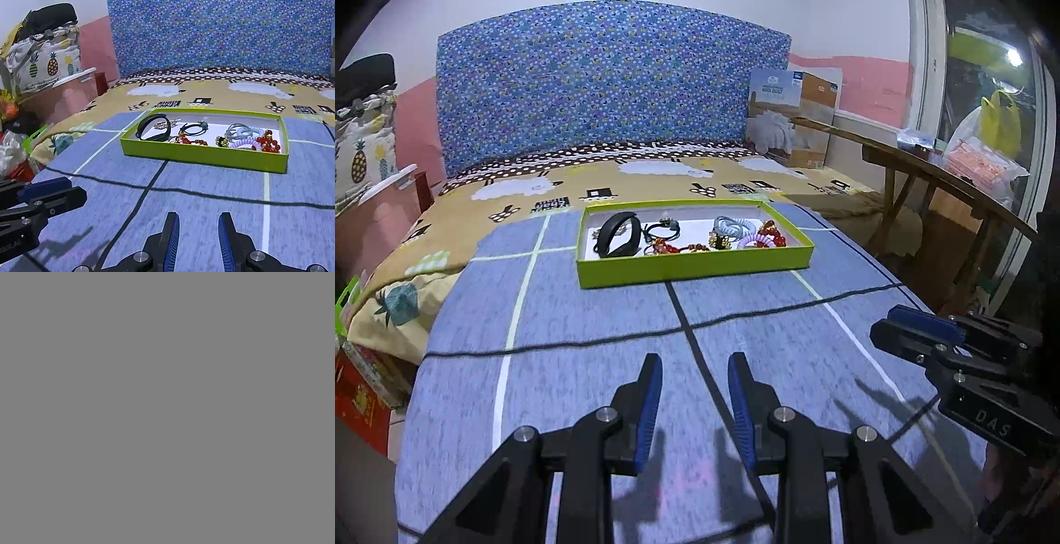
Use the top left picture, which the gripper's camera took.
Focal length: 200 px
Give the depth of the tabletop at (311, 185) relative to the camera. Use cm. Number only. 21.3
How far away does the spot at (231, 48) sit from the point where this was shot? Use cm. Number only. 128.8
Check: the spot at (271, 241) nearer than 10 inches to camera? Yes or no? Yes.
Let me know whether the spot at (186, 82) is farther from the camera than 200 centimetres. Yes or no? No.
